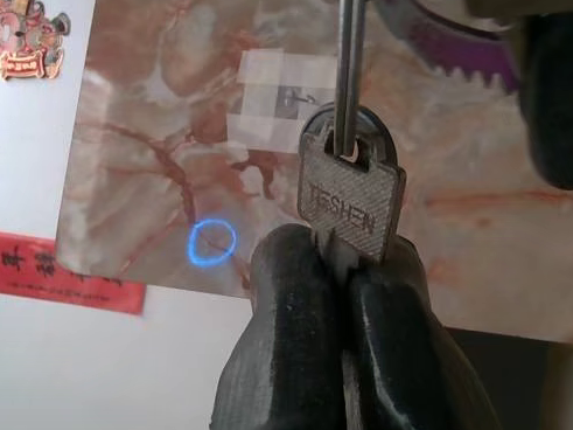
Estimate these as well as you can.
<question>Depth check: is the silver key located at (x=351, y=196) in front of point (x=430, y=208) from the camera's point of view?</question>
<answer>Yes</answer>
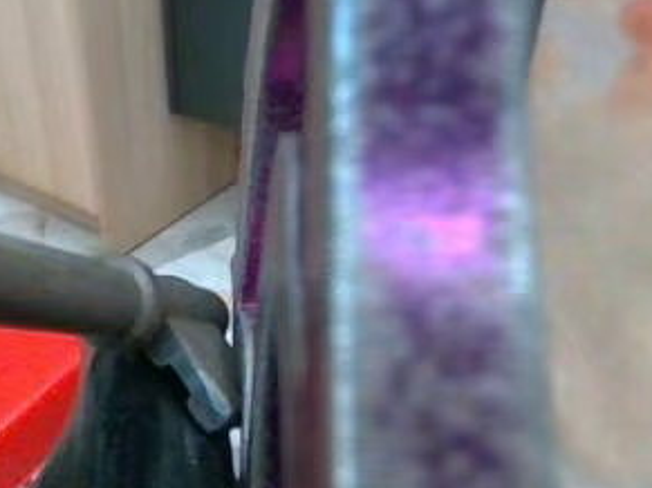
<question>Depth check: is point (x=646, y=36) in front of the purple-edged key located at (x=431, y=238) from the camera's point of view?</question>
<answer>No</answer>
